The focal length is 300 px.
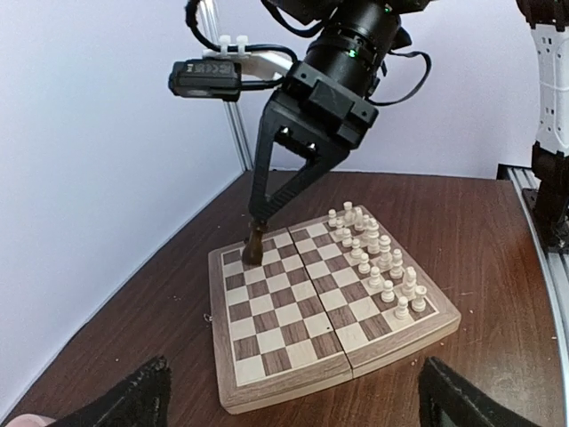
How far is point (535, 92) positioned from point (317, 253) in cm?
61.1

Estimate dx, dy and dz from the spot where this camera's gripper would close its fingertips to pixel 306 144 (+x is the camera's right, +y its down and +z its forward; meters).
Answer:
(0.008, -0.107, 0.111)

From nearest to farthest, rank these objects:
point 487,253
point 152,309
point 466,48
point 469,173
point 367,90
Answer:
point 367,90, point 487,253, point 152,309, point 466,48, point 469,173

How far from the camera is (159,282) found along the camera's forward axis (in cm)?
49.8

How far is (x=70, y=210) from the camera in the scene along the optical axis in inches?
17.22

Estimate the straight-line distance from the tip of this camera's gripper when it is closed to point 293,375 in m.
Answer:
0.221

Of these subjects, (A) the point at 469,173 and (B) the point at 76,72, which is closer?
(B) the point at 76,72

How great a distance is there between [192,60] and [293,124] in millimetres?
90

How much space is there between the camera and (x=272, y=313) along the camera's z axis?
0.366 metres

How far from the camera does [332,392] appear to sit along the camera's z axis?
284 millimetres

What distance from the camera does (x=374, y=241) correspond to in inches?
16.47

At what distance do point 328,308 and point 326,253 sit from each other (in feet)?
0.346

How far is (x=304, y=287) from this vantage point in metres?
0.392

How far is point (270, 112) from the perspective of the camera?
19.0cm

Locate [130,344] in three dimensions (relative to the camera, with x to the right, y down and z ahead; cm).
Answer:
(-24.7, 18.6, 38.4)

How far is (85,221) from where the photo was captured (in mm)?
466

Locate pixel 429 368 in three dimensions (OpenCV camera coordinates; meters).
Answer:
(0.046, 0.049, 0.085)

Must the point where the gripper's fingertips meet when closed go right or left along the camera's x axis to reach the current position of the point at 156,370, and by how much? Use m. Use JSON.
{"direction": "left", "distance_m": 0.046}

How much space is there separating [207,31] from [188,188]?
0.438m

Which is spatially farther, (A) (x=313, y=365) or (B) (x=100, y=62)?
(B) (x=100, y=62)

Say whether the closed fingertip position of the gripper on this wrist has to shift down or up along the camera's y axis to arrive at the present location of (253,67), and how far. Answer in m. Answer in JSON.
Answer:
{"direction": "up", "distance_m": 0.166}

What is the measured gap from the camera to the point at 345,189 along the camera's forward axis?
2.136 ft

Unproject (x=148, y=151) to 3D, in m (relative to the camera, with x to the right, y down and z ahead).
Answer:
(-0.315, -0.153, 0.587)

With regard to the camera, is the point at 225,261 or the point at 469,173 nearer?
the point at 225,261

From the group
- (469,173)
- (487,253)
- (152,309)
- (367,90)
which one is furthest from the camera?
(469,173)

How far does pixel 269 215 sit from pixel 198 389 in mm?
243

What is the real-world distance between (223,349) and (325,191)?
16.68 inches
